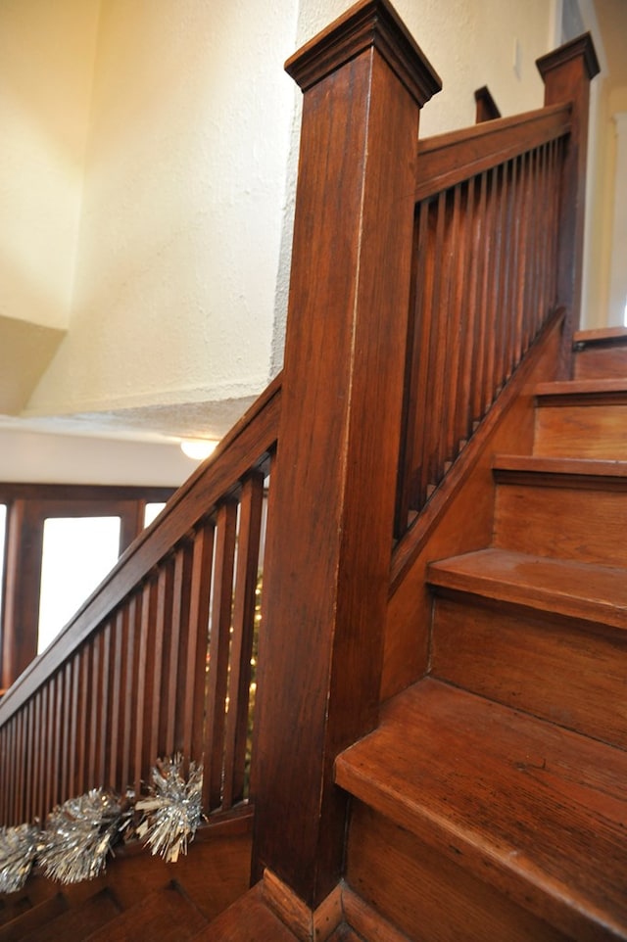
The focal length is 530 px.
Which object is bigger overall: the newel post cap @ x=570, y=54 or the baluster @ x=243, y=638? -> The baluster
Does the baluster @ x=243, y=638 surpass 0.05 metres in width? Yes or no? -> No
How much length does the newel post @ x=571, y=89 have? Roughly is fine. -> About 1.0 metres
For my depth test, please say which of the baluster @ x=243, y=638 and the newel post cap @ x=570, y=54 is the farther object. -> The newel post cap
